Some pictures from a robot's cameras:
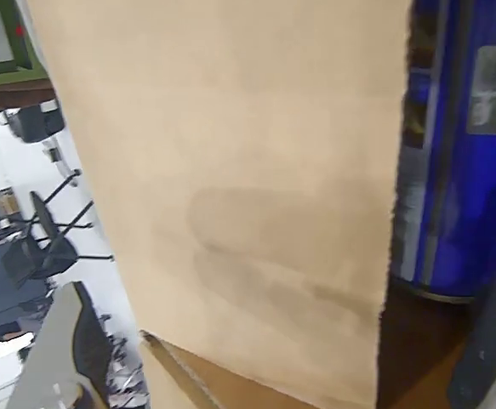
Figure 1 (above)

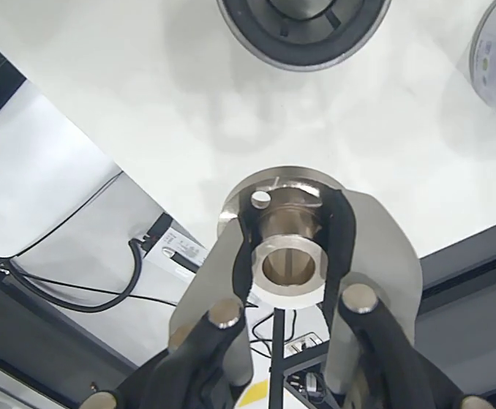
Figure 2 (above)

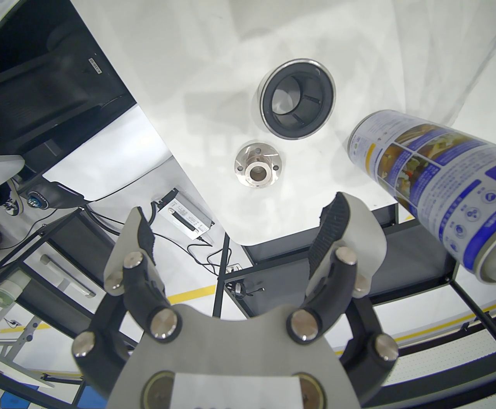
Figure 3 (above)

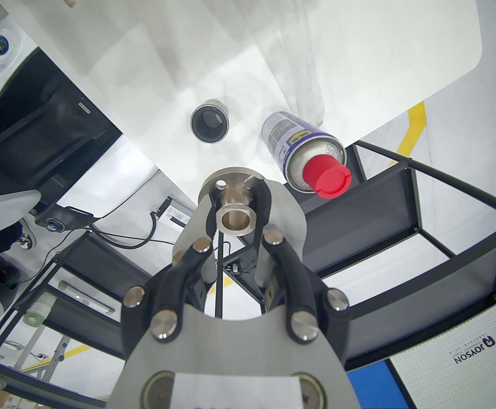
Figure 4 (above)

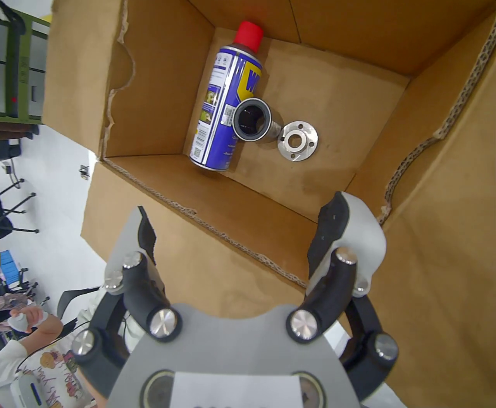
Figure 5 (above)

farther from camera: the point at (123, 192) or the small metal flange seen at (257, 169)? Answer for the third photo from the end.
the point at (123, 192)
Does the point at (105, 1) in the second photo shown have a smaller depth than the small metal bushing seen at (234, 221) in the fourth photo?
no
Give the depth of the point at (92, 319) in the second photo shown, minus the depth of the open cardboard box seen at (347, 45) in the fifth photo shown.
38.0 in
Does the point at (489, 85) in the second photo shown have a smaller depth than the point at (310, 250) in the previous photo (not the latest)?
yes
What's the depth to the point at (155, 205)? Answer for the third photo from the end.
roughly 36.8 in
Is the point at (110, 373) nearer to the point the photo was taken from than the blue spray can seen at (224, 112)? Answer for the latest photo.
yes
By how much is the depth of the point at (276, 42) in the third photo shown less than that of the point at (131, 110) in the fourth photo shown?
5.2 in
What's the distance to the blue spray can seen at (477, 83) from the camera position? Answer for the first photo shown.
roughly 4.6 in
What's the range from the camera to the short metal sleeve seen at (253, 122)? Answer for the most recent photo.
roughly 10.1 in
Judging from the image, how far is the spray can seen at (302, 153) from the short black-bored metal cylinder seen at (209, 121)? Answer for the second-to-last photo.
roughly 7.7 in
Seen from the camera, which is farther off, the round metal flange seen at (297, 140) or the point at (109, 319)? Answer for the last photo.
the round metal flange seen at (297, 140)
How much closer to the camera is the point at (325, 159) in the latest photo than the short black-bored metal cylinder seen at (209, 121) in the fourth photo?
1.8 in
